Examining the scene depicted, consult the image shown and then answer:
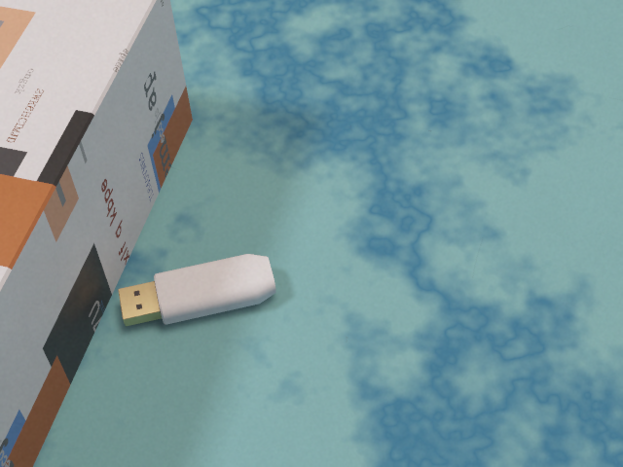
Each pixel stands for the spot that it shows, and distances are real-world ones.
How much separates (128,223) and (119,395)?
5.8 cm

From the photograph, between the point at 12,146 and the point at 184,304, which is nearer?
the point at 12,146

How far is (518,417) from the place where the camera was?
311 mm

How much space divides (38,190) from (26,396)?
0.058 meters

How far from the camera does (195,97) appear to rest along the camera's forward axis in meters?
0.395

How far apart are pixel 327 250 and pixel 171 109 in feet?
0.241

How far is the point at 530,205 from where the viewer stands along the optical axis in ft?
1.175

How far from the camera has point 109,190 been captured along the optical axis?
1.058 ft

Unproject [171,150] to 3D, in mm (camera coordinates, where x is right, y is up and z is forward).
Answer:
(-49, 29, 371)

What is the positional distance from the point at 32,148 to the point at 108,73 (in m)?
0.034

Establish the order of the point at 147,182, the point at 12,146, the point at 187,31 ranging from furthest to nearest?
the point at 187,31 → the point at 147,182 → the point at 12,146

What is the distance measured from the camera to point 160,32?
0.338 m

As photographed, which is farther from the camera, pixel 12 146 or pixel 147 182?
pixel 147 182

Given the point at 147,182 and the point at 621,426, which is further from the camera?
the point at 147,182

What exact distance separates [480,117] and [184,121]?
0.108 m

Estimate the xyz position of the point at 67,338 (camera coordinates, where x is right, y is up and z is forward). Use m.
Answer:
(-0.073, -0.031, 0.313)

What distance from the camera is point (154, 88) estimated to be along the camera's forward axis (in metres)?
0.343

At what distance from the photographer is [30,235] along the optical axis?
0.906 ft

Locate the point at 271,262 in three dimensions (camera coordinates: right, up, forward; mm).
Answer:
(-13, -10, 348)

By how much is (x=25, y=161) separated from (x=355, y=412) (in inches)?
4.74

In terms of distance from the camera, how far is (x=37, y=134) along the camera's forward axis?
0.296m

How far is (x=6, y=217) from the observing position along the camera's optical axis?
0.279 meters

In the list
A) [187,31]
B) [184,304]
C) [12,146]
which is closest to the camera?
[12,146]
